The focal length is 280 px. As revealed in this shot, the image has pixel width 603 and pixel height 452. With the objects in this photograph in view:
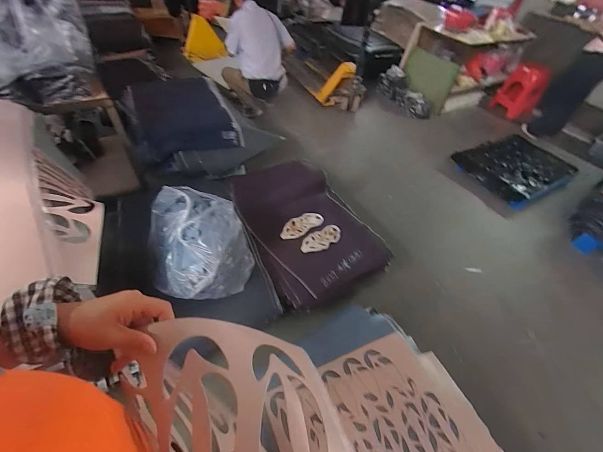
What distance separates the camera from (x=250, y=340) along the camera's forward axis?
351mm

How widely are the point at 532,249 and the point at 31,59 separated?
3052mm

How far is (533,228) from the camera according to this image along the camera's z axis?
6.592 ft

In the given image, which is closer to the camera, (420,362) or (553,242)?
(420,362)

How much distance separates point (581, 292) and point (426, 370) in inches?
68.35

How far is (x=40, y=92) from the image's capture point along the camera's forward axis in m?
1.151

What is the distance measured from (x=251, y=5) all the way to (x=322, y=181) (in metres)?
1.802

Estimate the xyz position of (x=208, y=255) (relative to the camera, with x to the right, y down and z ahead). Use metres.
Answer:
(-0.323, 0.103, 0.963)

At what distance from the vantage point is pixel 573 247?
1879 millimetres

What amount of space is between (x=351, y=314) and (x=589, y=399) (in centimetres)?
189.6

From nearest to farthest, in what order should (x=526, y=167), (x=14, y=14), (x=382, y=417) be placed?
(x=382, y=417) < (x=14, y=14) < (x=526, y=167)

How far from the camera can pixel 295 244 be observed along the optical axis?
1.419m

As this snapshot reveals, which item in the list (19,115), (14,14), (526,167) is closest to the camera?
(19,115)

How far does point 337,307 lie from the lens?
1319 millimetres

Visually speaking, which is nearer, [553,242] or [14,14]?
[14,14]

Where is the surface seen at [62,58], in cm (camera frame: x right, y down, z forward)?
(-95.8, -67.4, 111.2)

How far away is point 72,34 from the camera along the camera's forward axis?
1.163 metres

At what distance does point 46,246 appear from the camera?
685mm

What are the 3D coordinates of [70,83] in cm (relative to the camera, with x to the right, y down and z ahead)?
(-97.2, -60.1, 116.7)

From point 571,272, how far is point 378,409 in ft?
6.379

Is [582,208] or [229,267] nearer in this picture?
[229,267]

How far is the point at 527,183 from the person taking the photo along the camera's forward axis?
2.066m

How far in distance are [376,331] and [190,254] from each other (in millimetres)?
800
